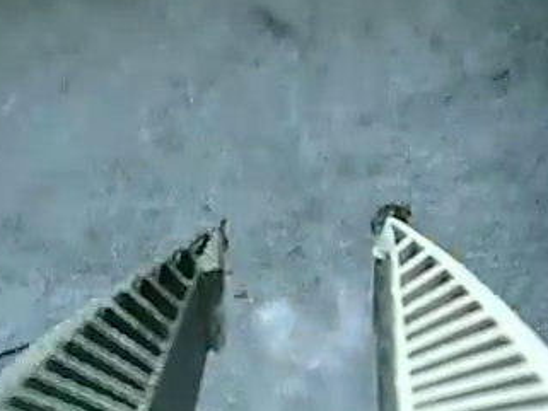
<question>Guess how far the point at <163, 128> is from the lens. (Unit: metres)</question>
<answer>0.314 metres</answer>
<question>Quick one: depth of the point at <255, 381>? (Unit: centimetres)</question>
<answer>26.8 centimetres</answer>
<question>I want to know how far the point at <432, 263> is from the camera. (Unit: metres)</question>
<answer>0.119 metres</answer>
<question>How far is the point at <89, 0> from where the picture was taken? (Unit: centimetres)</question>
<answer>34.9 centimetres</answer>
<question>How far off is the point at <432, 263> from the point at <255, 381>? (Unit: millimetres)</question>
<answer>160 millimetres</answer>
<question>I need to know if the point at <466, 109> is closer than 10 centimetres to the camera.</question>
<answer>No</answer>
